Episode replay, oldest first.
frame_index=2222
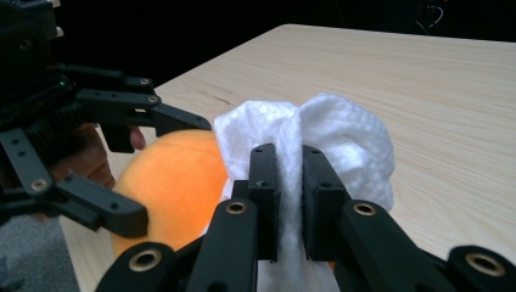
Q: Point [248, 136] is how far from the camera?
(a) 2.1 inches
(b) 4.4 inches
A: b
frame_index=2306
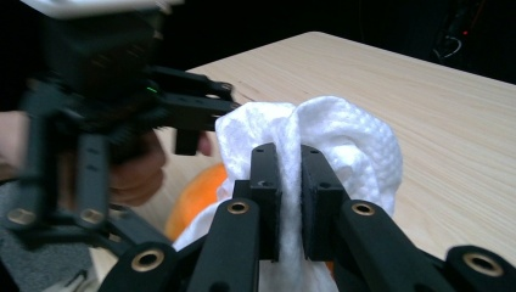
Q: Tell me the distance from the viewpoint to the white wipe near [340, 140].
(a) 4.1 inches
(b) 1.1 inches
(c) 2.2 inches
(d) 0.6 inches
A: a
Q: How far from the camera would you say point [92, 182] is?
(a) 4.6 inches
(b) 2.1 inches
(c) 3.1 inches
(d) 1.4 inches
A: a
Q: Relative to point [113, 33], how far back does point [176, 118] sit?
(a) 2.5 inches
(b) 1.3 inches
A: b
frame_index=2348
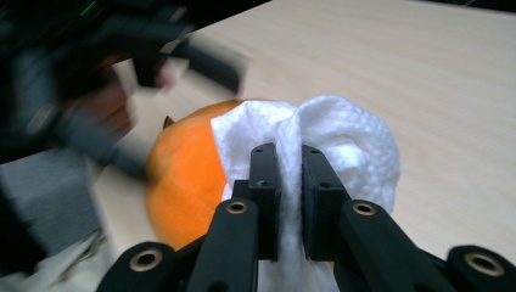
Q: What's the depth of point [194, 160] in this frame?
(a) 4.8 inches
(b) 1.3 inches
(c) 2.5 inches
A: a
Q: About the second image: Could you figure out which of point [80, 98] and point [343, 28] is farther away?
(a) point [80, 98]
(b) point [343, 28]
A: b
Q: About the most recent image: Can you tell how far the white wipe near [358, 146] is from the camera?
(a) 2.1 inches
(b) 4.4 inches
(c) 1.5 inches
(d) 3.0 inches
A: b
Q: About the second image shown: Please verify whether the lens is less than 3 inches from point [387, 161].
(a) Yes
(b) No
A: b
